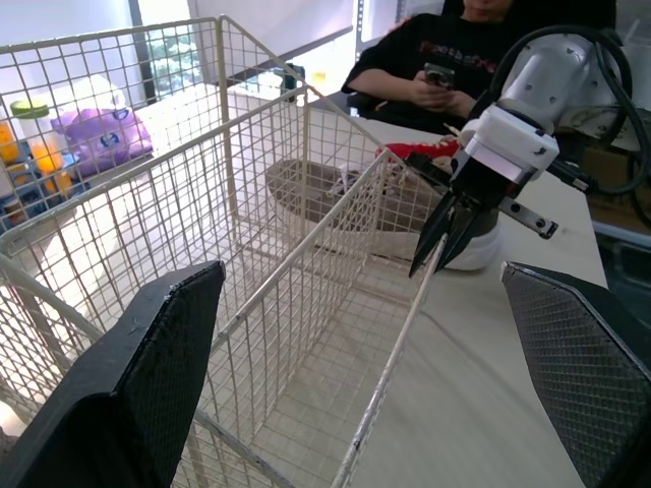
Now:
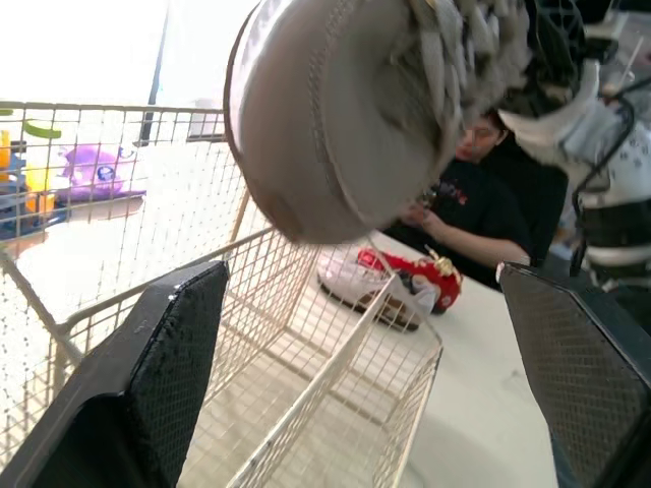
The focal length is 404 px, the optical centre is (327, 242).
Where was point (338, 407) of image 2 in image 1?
[365, 297]
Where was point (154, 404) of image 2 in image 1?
on the gripper
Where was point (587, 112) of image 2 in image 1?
out of view
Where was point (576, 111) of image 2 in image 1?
out of view
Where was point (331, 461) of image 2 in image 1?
[362, 342]
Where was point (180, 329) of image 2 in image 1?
on the gripper
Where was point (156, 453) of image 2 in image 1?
on the gripper
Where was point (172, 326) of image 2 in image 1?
on the gripper
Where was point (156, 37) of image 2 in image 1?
out of view
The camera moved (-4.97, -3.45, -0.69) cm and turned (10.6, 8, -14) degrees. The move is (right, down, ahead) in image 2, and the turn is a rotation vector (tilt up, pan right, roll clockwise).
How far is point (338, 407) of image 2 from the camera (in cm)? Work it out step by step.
Same point in image 1: (365, 297)
Lens distortion: small
With the camera's turn undone = (365, 297) rotated by (-10.6, -8, 14) degrees = (285, 376)
Shift in x = 285 - 338 = -53 px
Pixels from centre = 285 - 327 = -42 px
Depth = (focal length × move right - pixels from centre × move ahead) / shift = (404 × (-4.97) - (-42) × (-0.69)) / (-53) = (-2007.88 - 28.98) / (-53) = -2036.86 / (-53) = 38.4 cm
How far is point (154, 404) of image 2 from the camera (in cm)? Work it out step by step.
Same point in image 1: it moves with the camera, so can't triangulate
Estimated depth ≈ 6.2 cm
